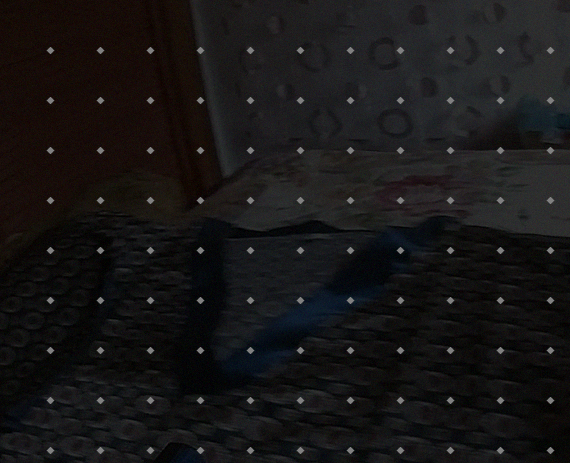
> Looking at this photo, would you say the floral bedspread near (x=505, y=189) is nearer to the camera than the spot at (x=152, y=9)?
yep
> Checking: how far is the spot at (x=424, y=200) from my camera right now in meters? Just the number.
1.119
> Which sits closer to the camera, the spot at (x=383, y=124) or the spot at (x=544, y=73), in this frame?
spot at (x=544, y=73)
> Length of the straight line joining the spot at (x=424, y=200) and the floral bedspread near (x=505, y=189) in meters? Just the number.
0.195
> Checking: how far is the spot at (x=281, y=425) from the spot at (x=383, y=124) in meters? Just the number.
1.997
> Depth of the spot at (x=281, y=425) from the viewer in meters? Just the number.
0.229
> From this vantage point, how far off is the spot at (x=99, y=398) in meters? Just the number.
0.281
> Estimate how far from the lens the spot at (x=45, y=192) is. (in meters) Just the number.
1.032
